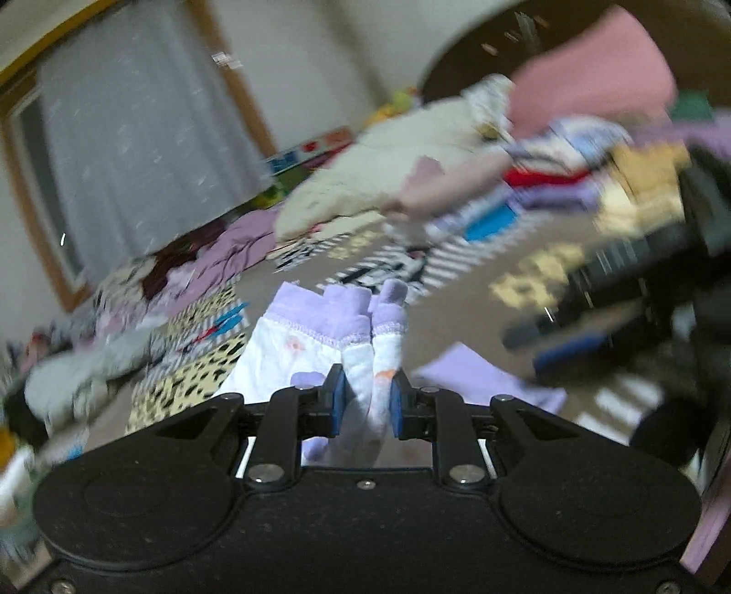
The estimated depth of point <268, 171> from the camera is 1.7 m.
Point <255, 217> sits 1.5 m from the camera.
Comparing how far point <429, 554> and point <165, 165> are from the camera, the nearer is point <429, 554>.
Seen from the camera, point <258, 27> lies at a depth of 1.5 m.
